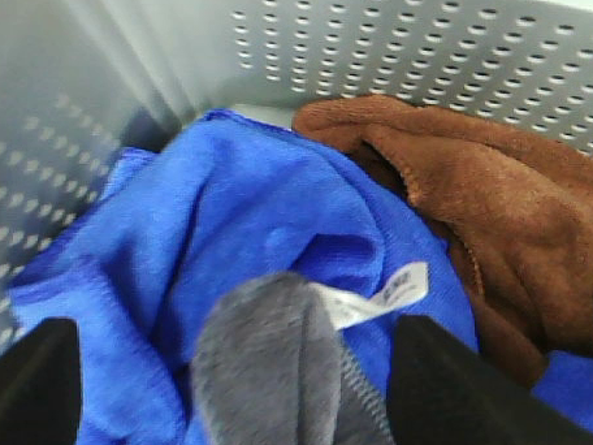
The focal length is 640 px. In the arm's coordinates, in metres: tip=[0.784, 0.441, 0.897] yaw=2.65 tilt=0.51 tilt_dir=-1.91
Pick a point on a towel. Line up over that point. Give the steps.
Towel: pixel (268, 398)
Spot straight below the gripper: (241, 343)
Gap right in the picture ≈ 0.006 m
Gap up in the picture ≈ -0.014 m
Picture right, in the arm's axes = (cos(yaw), sin(yaw)) = (cos(2.65), sin(2.65)) = (-0.882, 0.472)
Picture up, in the arm's axes = (-sin(yaw), cos(yaw)) = (-0.472, -0.882)
Move = gap right · picture right + gap up · picture up = 0.006 · (-0.882, 0.472) + (-0.014) · (-0.472, -0.882) = (0.001, 0.015) m
Target = tip + move = (0.784, 0.441) + (0.001, 0.015) = (0.785, 0.456) m
Distance to move = √(0.001² + 0.015²) = 0.015 m
Lined up before the move (within 0.02 m)? 0.015 < 0.02, so yes
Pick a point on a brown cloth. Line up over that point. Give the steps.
Brown cloth: pixel (496, 197)
Spot straight below the gripper: (241, 343)
Gap right in the picture ≈ 0.090 m
Gap up in the picture ≈ 0.047 m
Picture right, in the arm's axes = (cos(yaw), sin(yaw)) = (cos(2.65), sin(2.65)) = (-0.882, 0.472)
Picture up, in the arm's axes = (-sin(yaw), cos(yaw)) = (-0.472, -0.882)
Move = gap right · picture right + gap up · picture up = 0.090 · (-0.882, 0.472) + 0.047 · (-0.472, -0.882) = (-0.102, 0.001) m
Target = tip + move = (0.784, 0.441) + (-0.102, 0.001) = (0.682, 0.442) m
Distance to move = √((-0.102)² + 0.001²) = 0.102 m
Lined up before the move (within 0.02 m)? 0.102 ≥ 0.02, so no
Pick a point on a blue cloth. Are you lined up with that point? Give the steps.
Blue cloth: pixel (236, 210)
Spot straight below the gripper: (241, 343)
Gap right in the picture ≈ -0.005 m
Gap up in the picture ≈ 0.038 m
Picture right, in the arm's axes = (cos(yaw), sin(yaw)) = (cos(2.65), sin(2.65)) = (-0.882, 0.472)
Picture up, in the arm's axes = (-sin(yaw), cos(yaw)) = (-0.472, -0.882)
Move = gap right · picture right + gap up · picture up = -0.005 · (-0.882, 0.472) + 0.038 · (-0.472, -0.882) = (-0.014, -0.036) m
Target = tip + move = (0.784, 0.441) + (-0.014, -0.036) = (0.770, 0.405) m
Distance to move = √((-0.014)² + (-0.036)²) = 0.039 m
Lined up (within 0.02 m)? 0.039 ≥ 0.02, so no
